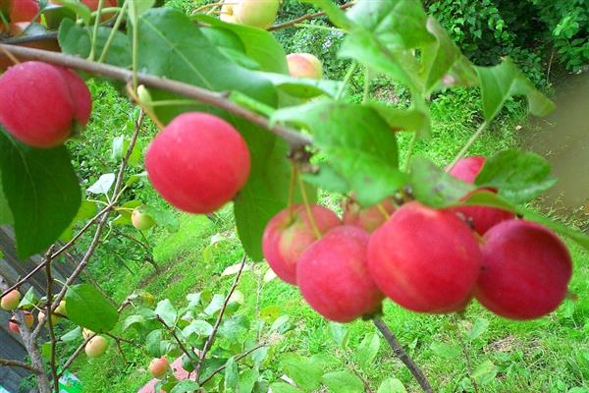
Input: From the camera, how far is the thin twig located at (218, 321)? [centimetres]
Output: Approximately 86.1 centimetres.
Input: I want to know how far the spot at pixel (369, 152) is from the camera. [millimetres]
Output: Somewhere near 330 millimetres.
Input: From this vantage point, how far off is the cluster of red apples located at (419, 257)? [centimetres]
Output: Close to 33.3 centimetres.
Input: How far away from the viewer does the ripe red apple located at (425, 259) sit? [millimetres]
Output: Looks like 333 millimetres.
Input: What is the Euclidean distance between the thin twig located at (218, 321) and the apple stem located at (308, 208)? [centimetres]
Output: 51.2 centimetres or so.
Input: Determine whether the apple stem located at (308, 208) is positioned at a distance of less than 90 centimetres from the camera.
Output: yes
